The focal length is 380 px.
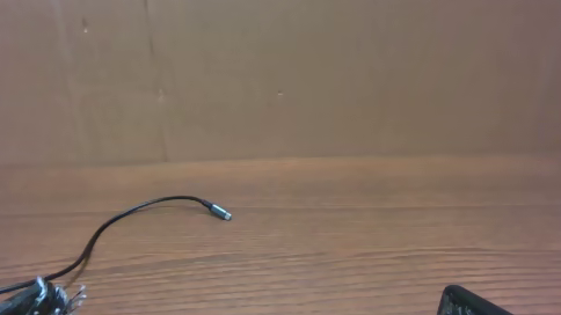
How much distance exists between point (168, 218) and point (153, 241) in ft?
0.165

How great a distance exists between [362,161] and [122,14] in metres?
0.429

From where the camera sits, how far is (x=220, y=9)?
0.541m

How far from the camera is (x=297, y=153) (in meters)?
0.636

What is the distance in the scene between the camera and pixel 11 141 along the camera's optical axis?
1.989ft

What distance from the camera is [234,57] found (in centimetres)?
56.9

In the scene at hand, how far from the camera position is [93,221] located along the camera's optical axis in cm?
46.5

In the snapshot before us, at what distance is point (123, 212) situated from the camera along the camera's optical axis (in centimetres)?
48.2

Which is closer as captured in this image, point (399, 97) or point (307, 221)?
point (307, 221)

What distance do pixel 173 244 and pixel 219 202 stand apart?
10.2 cm

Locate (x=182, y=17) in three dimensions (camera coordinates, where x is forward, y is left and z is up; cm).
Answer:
(54.2, 14.3, 20.4)

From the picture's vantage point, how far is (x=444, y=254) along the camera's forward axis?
40.2 centimetres

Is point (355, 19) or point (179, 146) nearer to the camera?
point (355, 19)

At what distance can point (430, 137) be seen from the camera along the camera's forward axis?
633 millimetres

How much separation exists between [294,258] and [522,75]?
0.466 meters

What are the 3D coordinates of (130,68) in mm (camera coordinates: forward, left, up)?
(568, 232, 137)

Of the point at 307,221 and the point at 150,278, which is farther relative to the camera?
the point at 307,221

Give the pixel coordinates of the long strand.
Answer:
[133, 210]
